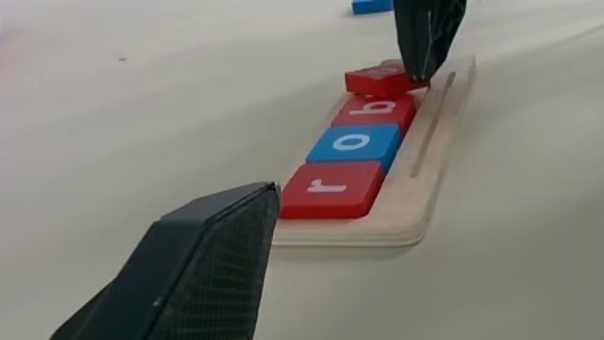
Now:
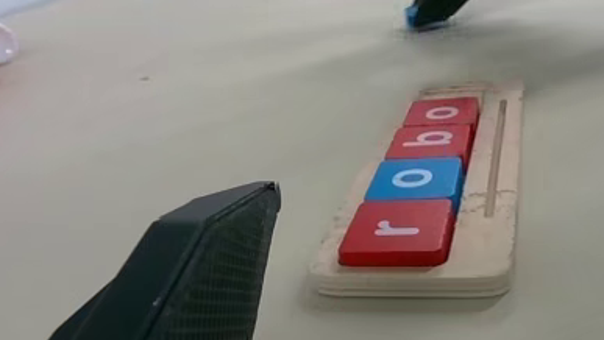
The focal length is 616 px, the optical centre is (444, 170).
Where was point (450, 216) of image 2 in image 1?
[377, 175]
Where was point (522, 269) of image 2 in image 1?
[439, 222]
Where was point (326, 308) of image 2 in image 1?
hidden
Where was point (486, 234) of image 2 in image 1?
[407, 192]
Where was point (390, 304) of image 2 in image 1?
[316, 254]
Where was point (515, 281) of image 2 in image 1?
[432, 233]
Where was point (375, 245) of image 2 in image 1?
[306, 200]
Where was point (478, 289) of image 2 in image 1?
[394, 239]
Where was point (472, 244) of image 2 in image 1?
[393, 200]
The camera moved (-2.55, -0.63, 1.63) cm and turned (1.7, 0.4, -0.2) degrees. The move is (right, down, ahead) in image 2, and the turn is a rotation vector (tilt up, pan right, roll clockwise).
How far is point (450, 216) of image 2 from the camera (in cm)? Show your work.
Same point in image 1: (377, 175)
Lens distortion: small
Corrected for the turn = (377, 175) rotated by (-1.7, -0.4, 0.2) degrees = (373, 193)
Parallax in x = 373 − 450 = -77 px
Pixels from centre = 373 − 444 = -71 px
Depth = (focal length × move right − pixels from centre × move ahead) / parallax = (616 × (-2.55) − (-71) × 1.63) / (-77) = (-1570.8 − (-115.73)) / (-77) = -1455.07 / (-77) = 18.9 cm
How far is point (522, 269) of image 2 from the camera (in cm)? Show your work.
Same point in image 1: (439, 222)
Lens distortion: small
Corrected for the turn = (439, 222) rotated by (-1.7, -0.4, 0.2) degrees = (434, 240)
Parallax in x = 434 − 522 = -88 px
Pixels from centre = 434 − 444 = -10 px
Depth = (focal length × move right − pixels from centre × move ahead) / parallax = (616 × (-2.55) − (-10) × 1.63) / (-88) = (-1570.8 − (-16.3)) / (-88) = -1554.5 / (-88) = 17.7 cm
